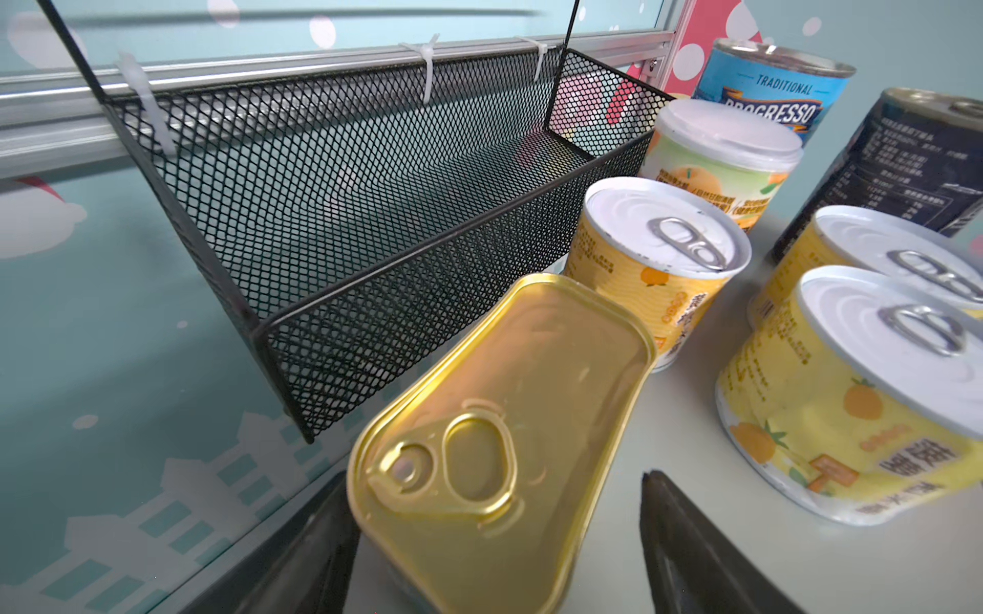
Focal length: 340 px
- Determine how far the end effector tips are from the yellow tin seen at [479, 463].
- 18 mm
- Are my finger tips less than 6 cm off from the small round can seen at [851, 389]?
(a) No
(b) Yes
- (a) No
